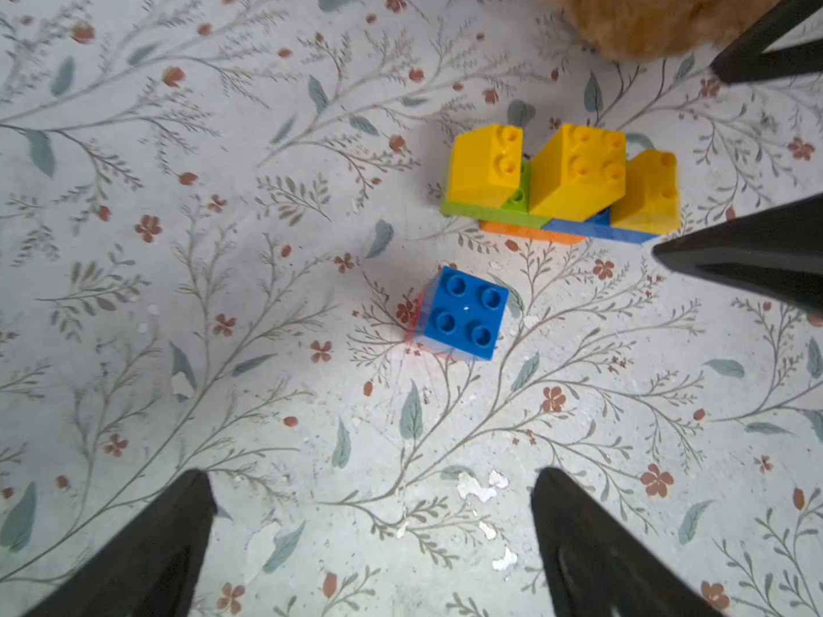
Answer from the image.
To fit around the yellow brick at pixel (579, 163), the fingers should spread 1.7 inches.
